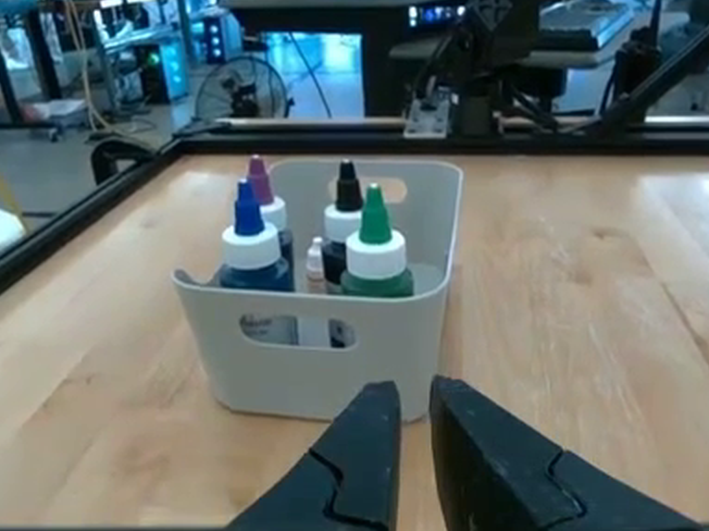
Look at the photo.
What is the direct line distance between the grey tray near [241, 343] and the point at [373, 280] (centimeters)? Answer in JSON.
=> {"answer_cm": 7.3}
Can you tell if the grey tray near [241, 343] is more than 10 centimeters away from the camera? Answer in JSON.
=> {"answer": true}
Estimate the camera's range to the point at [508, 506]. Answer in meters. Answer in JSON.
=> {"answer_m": 0.067}
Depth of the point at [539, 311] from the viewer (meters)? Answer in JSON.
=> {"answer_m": 0.400}
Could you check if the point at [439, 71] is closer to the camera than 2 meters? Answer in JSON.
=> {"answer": true}
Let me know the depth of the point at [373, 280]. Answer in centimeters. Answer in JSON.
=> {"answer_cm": 27.0}
